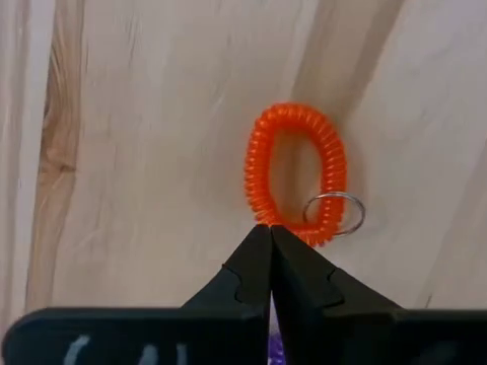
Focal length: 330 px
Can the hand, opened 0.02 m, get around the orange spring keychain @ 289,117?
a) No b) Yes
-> a
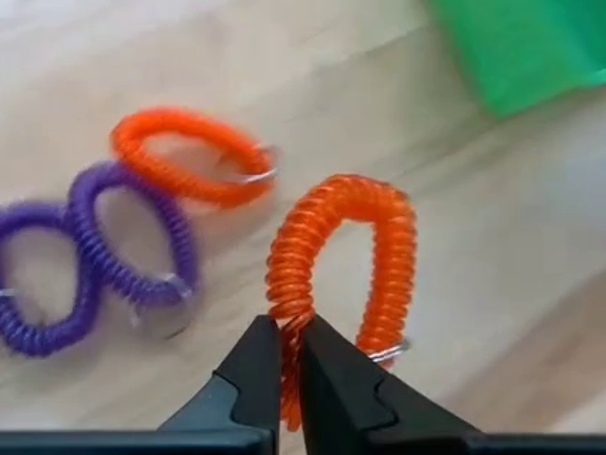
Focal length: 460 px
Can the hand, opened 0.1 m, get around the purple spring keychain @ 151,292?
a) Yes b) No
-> a
